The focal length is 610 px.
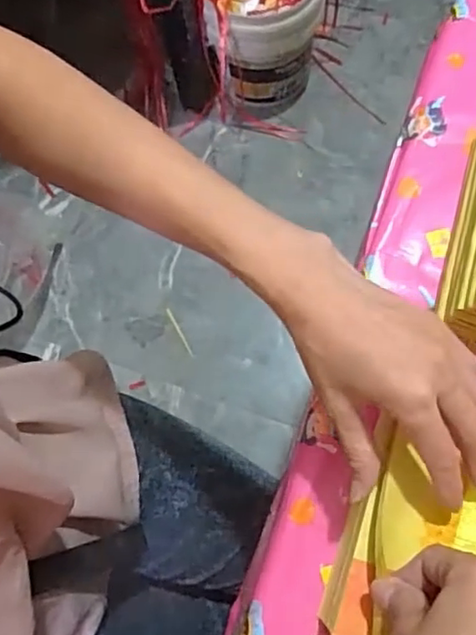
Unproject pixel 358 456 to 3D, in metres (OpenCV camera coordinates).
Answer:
(0.067, 0.077, 0.332)

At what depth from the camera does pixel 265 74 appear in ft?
4.087

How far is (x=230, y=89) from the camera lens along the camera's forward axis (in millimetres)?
1292

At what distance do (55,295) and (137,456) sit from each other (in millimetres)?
758

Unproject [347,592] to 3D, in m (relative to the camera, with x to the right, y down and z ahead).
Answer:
(0.063, 0.157, 0.339)

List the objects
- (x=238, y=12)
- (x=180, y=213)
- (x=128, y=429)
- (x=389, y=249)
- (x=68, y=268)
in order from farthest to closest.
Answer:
(x=68, y=268) → (x=238, y=12) → (x=128, y=429) → (x=389, y=249) → (x=180, y=213)

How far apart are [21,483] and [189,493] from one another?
1.022 ft

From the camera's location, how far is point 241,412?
1206 mm

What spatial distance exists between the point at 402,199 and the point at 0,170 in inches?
40.72

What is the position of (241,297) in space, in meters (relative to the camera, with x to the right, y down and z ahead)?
(0.010, -0.040, 1.236)

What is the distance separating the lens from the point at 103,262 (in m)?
1.285

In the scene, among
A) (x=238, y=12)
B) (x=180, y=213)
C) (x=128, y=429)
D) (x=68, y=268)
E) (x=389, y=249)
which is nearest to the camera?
(x=180, y=213)

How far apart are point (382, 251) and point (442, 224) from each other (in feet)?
0.171

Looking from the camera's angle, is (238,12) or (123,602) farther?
(238,12)

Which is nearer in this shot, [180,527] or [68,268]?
[180,527]

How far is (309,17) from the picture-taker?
1117mm

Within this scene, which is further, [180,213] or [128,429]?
[128,429]

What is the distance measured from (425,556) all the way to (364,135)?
1.164 m

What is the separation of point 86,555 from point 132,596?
0.610 feet

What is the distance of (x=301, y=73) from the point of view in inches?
49.67

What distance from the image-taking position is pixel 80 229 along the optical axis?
1.297m

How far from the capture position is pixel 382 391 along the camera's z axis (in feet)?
0.981

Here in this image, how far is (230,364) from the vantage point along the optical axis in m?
1.221
